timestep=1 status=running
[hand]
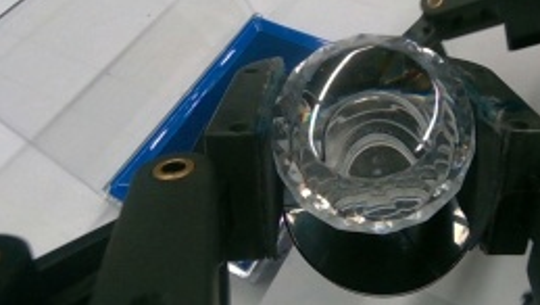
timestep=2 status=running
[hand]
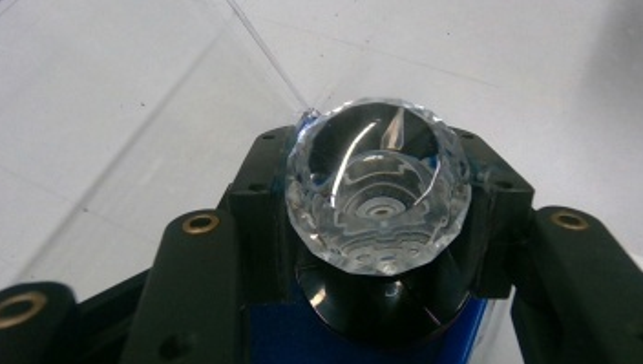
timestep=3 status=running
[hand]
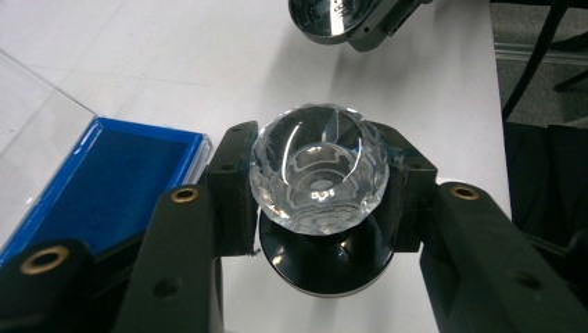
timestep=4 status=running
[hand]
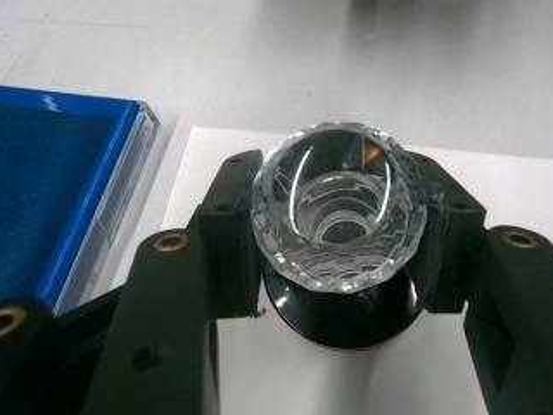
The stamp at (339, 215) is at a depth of 8.8 centimetres.
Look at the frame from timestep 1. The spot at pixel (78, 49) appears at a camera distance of 22.5 centimetres.
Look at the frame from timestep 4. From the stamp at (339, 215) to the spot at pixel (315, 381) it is 6.0 centimetres.
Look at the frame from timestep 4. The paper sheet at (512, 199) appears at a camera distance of 12.7 centimetres.
